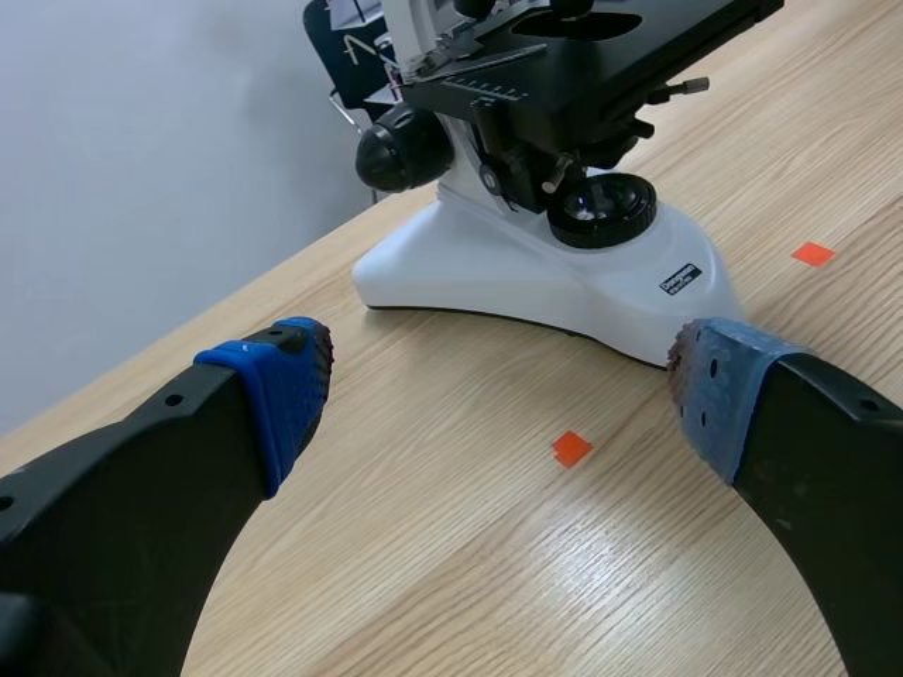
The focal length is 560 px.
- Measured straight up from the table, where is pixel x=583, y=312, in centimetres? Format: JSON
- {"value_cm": 3.8}
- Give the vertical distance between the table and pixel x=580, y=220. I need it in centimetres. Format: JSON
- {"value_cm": 8.7}
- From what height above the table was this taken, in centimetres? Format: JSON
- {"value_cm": 27.9}
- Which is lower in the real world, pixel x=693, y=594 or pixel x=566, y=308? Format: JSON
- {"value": "pixel x=693, y=594"}
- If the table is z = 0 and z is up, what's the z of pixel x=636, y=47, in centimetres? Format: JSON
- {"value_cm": 18.6}
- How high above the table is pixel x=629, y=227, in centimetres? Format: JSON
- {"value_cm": 8.1}
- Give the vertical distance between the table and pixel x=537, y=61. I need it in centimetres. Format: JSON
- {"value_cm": 18.6}
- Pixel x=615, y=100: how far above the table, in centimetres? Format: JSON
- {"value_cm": 17.5}
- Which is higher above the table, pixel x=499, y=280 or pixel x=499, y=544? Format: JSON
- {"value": "pixel x=499, y=280"}
